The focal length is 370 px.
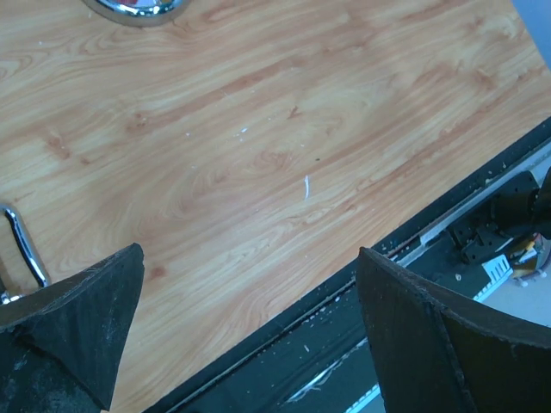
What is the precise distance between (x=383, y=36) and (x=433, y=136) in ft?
0.55

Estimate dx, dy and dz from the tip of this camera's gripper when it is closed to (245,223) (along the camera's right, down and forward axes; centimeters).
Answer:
(-2.5, 0.1, 29.2)

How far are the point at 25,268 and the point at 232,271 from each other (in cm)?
21.1

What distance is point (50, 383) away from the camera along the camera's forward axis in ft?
0.25

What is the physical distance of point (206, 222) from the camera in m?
0.42

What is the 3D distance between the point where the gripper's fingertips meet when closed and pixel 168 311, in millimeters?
281

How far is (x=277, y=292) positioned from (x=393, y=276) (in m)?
0.34

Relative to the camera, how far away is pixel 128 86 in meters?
0.41

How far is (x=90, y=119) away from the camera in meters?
0.39

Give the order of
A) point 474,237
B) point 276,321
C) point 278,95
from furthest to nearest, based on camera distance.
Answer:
point 474,237
point 278,95
point 276,321

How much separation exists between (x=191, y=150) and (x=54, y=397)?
0.37 metres

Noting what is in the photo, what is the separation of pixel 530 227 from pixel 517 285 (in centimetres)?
10.4

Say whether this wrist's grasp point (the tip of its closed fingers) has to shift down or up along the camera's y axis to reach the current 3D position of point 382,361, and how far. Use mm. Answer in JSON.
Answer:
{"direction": "down", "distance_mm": 31}

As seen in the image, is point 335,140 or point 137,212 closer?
point 137,212

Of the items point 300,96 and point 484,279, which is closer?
point 300,96

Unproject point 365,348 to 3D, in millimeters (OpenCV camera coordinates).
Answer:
(111, 177, 469)

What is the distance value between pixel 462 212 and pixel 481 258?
72mm

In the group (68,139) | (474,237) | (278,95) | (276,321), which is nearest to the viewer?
(68,139)

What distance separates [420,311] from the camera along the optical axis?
0.311 feet

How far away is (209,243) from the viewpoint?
0.42 metres

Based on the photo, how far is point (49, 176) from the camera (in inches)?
14.55

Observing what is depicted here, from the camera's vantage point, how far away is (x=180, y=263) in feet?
1.33

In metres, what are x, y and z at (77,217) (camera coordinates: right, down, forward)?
(-0.207, 0.011, 0.374)

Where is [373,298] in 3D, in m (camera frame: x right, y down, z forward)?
(0.033, 0.032, 0.129)

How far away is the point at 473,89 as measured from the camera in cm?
61.9

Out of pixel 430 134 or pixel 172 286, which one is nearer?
pixel 172 286

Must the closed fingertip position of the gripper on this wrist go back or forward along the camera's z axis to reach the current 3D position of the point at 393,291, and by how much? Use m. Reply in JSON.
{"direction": "back", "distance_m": 0.036}
